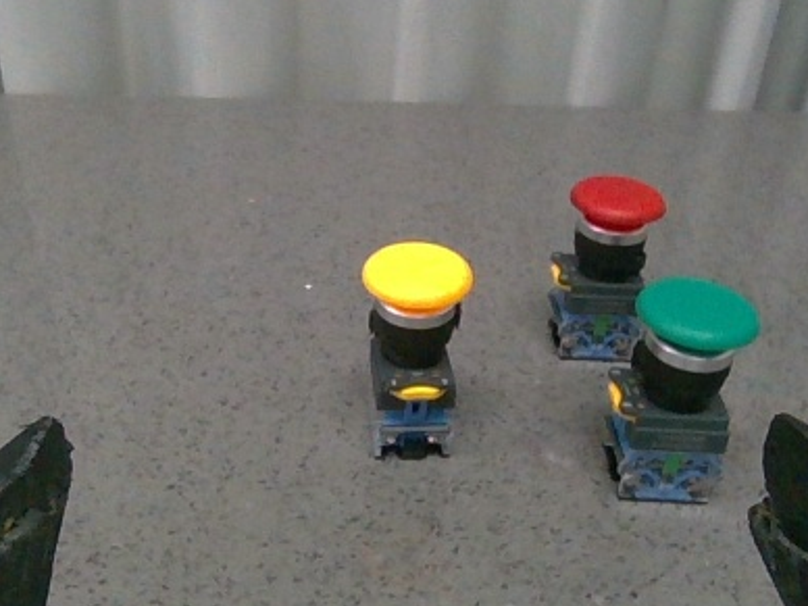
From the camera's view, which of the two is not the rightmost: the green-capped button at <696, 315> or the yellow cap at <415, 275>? The yellow cap.
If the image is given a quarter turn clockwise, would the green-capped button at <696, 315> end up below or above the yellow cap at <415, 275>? Below.
